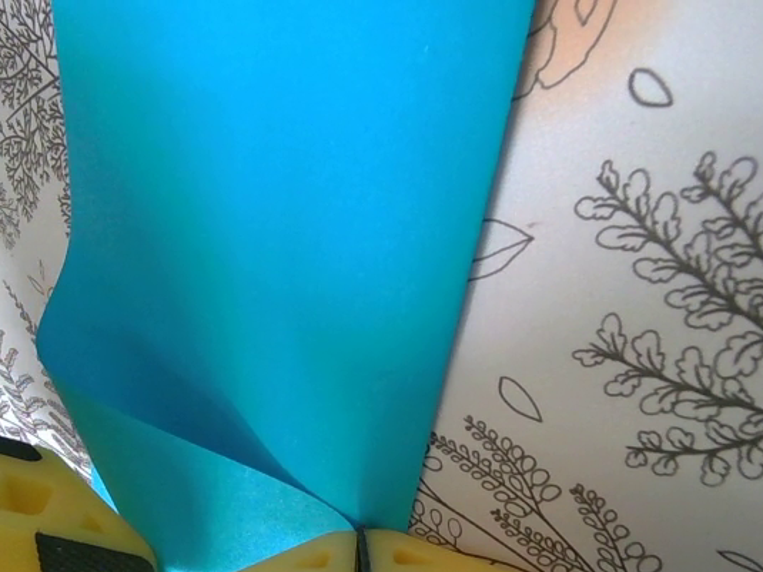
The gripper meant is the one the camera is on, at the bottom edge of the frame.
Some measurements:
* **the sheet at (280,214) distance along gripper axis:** 1.4 centimeters
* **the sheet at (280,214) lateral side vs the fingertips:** left
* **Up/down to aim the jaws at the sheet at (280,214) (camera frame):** up
